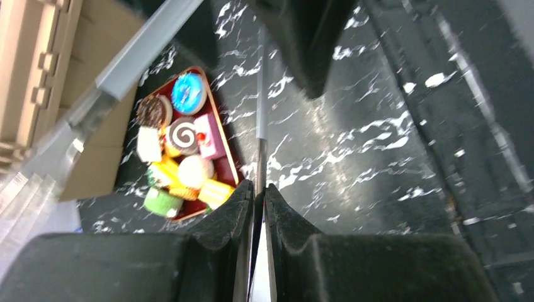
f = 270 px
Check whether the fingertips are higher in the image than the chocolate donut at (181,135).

Nope

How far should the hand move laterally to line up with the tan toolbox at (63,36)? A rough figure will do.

28 cm left

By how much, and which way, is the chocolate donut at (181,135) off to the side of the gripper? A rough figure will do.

13 cm left

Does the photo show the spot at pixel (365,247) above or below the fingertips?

Below

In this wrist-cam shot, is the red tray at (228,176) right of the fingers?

Nope

